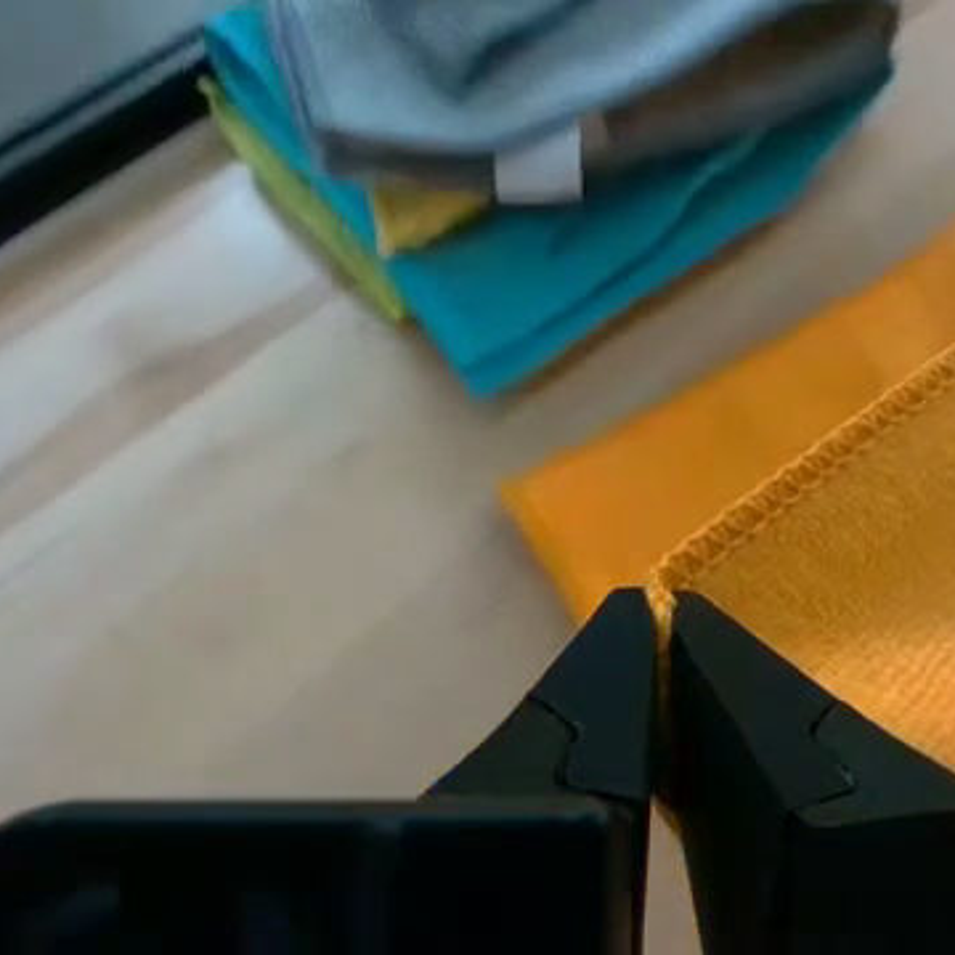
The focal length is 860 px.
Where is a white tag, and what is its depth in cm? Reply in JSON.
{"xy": [537, 171], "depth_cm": 19.8}
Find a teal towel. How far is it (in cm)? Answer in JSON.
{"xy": [523, 279], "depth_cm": 22.0}
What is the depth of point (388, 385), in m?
0.238
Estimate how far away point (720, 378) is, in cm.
23.1
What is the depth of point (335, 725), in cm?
19.7
